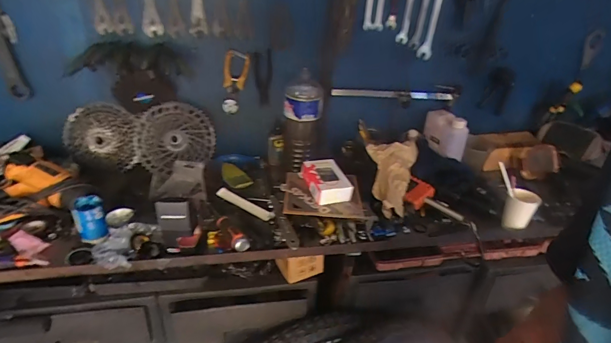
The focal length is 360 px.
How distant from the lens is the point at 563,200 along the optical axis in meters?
0.985

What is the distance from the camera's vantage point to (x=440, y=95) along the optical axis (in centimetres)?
104.7

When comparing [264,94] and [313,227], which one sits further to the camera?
[264,94]

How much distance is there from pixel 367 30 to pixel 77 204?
0.798 m

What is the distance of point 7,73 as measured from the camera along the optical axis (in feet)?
2.639

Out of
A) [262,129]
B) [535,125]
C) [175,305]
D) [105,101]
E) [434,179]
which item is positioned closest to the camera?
[175,305]

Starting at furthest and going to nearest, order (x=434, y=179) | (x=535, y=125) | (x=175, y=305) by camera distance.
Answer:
(x=535, y=125) > (x=434, y=179) > (x=175, y=305)

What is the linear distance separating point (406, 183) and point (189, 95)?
1.941 ft

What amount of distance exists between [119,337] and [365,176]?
710 mm

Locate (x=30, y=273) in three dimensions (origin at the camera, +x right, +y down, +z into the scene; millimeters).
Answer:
(-498, 185, 646)

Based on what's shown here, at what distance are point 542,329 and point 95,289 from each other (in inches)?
31.15

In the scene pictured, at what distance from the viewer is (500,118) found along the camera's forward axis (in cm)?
116.7

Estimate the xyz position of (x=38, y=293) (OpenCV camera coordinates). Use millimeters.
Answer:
(-539, 247, 718)

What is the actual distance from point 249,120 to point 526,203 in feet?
2.504

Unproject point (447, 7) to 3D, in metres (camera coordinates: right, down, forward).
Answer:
(0.416, -0.480, 1.043)

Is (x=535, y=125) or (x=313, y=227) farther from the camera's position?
(x=535, y=125)

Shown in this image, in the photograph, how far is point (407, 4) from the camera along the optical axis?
37.03 inches

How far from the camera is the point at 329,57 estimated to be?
97.4 cm

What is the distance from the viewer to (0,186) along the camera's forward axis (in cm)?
75.5

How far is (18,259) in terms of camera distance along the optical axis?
26.21 inches

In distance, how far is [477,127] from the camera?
115.8 centimetres

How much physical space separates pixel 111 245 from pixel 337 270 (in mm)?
494

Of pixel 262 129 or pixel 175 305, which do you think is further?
pixel 262 129
